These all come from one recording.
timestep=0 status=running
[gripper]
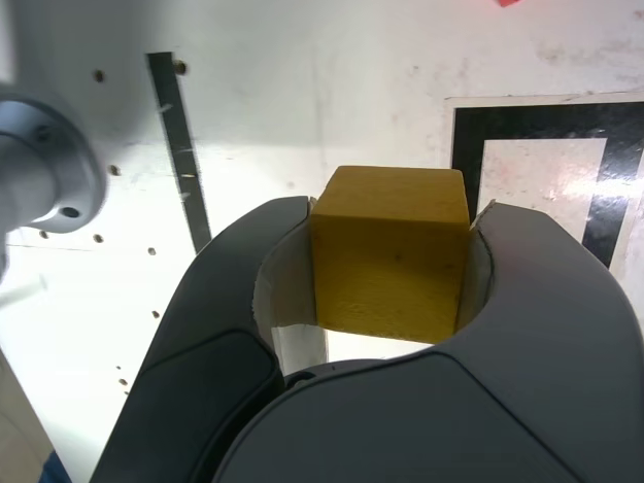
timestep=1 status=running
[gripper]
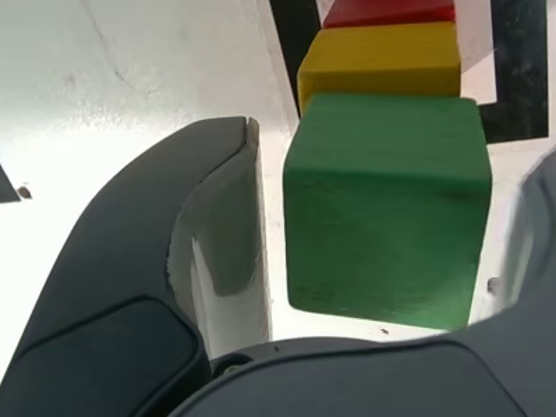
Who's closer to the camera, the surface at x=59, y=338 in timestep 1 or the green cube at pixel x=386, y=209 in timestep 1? The surface at x=59, y=338 in timestep 1
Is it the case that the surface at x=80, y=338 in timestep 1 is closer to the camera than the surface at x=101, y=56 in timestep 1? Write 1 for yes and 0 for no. 1
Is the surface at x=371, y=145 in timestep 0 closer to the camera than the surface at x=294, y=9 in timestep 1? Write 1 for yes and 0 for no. 0
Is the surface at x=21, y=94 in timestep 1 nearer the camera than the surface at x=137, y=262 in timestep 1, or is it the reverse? The surface at x=137, y=262 in timestep 1
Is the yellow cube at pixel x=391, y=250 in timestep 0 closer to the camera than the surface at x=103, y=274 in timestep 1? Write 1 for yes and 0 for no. 0
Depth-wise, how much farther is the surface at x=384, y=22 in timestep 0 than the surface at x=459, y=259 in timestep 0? 11.8 cm
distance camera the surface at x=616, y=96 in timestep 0 20.6 cm
